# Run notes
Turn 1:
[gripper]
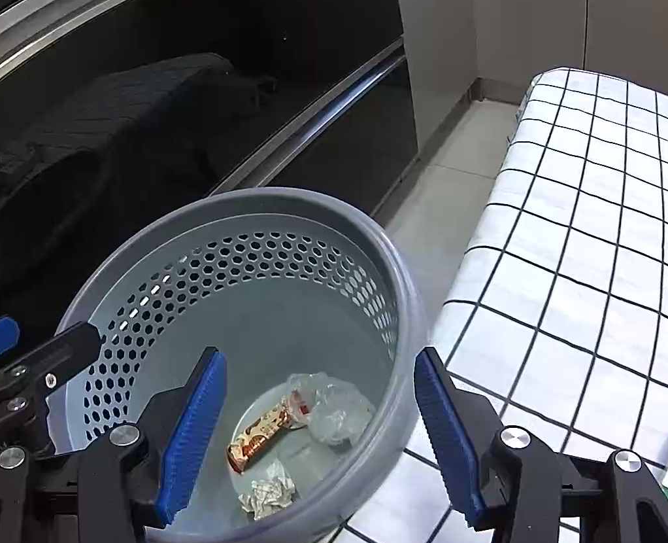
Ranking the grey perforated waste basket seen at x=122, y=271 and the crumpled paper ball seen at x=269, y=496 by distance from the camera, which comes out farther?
the crumpled paper ball
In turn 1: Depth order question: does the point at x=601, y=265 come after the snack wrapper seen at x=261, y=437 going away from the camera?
no
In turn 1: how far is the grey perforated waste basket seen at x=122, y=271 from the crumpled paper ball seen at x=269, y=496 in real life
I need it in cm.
25.7 centimetres
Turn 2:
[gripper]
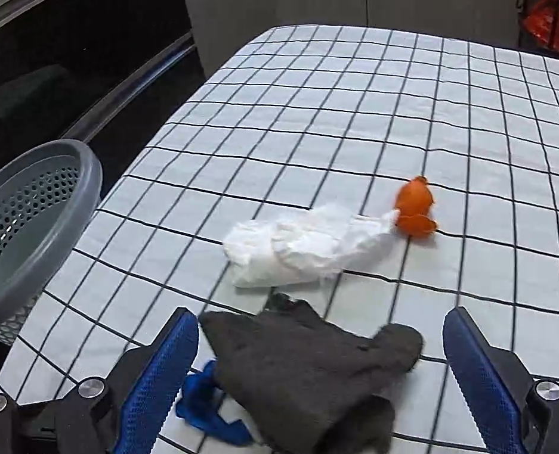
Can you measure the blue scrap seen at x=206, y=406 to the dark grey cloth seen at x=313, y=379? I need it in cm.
7.0 centimetres
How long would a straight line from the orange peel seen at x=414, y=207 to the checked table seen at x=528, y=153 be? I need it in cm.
15.4 centimetres
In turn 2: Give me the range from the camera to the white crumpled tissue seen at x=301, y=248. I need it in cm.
22.1 centimetres
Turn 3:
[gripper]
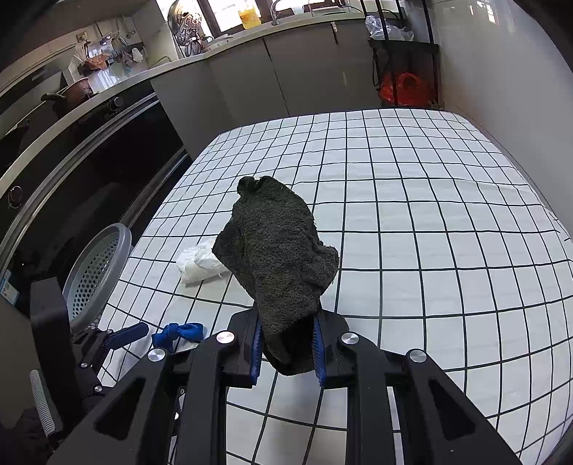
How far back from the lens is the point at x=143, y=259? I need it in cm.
31.2 centimetres
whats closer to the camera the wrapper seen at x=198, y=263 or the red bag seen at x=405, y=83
the wrapper
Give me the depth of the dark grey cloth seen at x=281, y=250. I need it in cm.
10.0 centimetres
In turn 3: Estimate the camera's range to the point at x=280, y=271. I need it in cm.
9.7 centimetres
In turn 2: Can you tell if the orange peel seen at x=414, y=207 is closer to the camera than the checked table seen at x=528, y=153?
yes
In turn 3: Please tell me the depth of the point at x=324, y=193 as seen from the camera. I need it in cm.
28.8 centimetres
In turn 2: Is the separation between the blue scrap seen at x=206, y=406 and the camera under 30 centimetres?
yes
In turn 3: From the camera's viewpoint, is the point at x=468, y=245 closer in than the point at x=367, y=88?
yes
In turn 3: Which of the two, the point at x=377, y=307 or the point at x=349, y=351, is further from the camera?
the point at x=377, y=307
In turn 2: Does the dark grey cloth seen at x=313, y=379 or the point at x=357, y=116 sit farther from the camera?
the point at x=357, y=116
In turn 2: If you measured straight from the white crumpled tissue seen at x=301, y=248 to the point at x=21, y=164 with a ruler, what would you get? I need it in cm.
43.1 centimetres
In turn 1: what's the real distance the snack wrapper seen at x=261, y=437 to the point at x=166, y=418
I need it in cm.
35.9 centimetres
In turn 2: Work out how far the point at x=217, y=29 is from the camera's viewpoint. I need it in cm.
94.1 centimetres
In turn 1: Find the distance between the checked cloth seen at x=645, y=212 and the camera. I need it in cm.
24.4 centimetres
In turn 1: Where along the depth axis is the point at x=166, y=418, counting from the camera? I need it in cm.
8.4 centimetres
